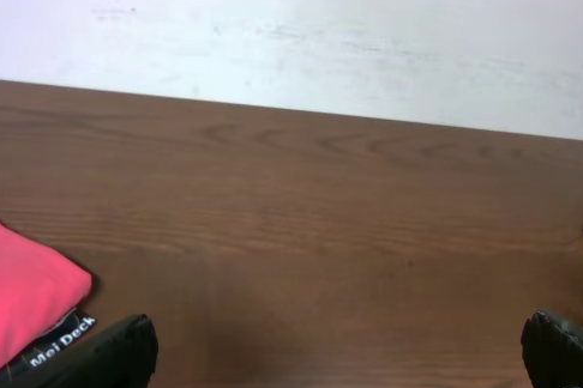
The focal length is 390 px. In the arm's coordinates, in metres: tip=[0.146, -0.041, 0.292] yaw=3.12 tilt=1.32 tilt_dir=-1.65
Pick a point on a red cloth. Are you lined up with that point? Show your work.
Red cloth: pixel (19, 284)
Spot straight below the gripper: below the picture
Gap right in the picture ≈ -0.229 m
Gap up in the picture ≈ 0.153 m
Picture right, in the arm's axes = (cos(yaw), sin(yaw)) = (cos(3.12), sin(3.12)) = (-1.000, 0.022)
Picture up, in the arm's axes = (-sin(yaw), cos(yaw)) = (-0.022, -1.000)
Move = gap right · picture right + gap up · picture up = -0.229 · (-1.000, 0.022) + 0.153 · (-0.022, -1.000) = (0.226, -0.158) m
Target = tip + move = (0.146, -0.041) + (0.226, -0.158) = (0.372, -0.199) m
Length of the move = √(0.226² + (-0.158)²) = 0.276 m
Lined up (within 0.02 m)? 0.276 ≥ 0.02, so no
